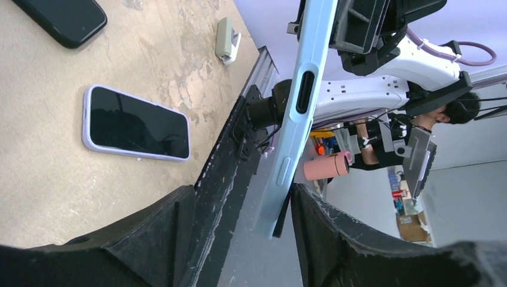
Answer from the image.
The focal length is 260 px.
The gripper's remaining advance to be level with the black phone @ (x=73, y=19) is 20.2 cm.
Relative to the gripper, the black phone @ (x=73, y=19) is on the left.
